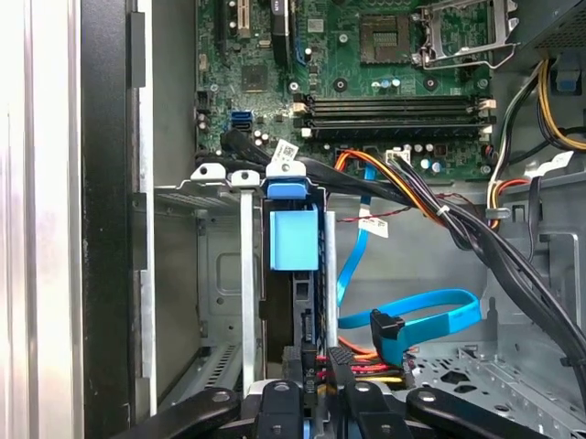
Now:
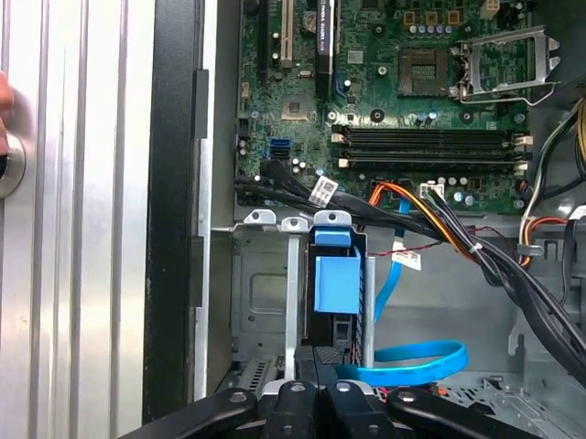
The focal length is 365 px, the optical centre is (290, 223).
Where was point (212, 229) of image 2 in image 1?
[157, 186]
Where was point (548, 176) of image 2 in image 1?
[512, 141]
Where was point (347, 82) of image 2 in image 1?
[308, 51]
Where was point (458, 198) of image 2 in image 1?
[425, 166]
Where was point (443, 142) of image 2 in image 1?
[408, 109]
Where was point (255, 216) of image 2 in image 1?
[203, 171]
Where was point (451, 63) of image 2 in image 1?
[413, 30]
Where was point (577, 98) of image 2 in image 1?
[537, 61]
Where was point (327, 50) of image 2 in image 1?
[282, 10]
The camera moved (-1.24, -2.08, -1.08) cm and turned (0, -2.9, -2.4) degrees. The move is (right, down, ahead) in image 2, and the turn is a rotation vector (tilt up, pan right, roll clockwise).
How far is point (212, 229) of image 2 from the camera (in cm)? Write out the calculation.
In image 1: (157, 186)
Lens distortion: small
Corrected for the turn = (157, 186) rotated by (0, 2.9, 2.4) degrees = (179, 182)
Parallax in y = 182 - 229 = -47 px
Pixels from centre = 182 - 223 = -41 px
Depth = (focal length × move down - pixels from centre × move ahead) / parallax = (365 × (-2.08) - (-41) × (-1.08)) / (-47) = (-759.2 - 44.28) / (-47) = -803.48 / (-47) = 17.1 cm
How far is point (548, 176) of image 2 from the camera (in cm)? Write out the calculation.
In image 1: (512, 141)
Lens distortion: small
Corrected for the turn = (512, 141) rotated by (0, 2.9, 2.4) degrees = (542, 148)
Parallax in y = 148 - 176 = -28 px
Pixels from centre = 148 - 223 = -75 px
Depth = (focal length × move down - pixels from centre × move ahead) / parallax = (365 × (-2.08) - (-75) × (-1.08)) / (-28) = (-759.2 - 81) / (-28) = -840.2 / (-28) = 30.0 cm
